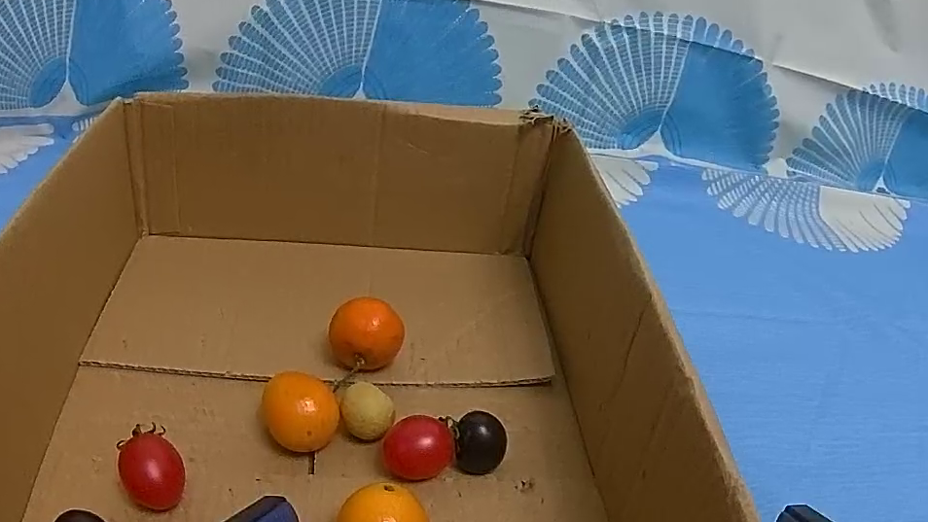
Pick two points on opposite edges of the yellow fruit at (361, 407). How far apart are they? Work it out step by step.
Physical size ≈ 2.9 cm
Edge pixels: (343, 389), (385, 431)
Size in the image = sqrt((385 - 343)^2 + (431 - 389)^2) = 59 px
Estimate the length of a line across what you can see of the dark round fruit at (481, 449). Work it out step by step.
Physical size ≈ 3.0 cm
Edge pixels: (481, 410), (481, 473)
Size in the image = 473 - 410 = 63 px
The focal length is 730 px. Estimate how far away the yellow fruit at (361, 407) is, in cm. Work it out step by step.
Distance = focal length * physical size / size in the image = 730 * 2.9 / 59 = 35.9 cm
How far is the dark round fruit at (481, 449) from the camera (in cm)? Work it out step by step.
Distance = focal length * physical size / size in the image = 730 * 3.0 / 63 = 34.8 cm
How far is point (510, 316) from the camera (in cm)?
43.7
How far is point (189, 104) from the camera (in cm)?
39.6
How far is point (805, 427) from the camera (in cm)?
43.9
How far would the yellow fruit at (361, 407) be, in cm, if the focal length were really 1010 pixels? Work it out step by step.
Distance = focal length * physical size / size in the image = 1010 * 2.9 / 59 = 49.6 cm
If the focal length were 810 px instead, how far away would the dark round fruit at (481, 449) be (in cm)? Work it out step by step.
Distance = focal length * physical size / size in the image = 810 * 3.0 / 63 = 38.6 cm
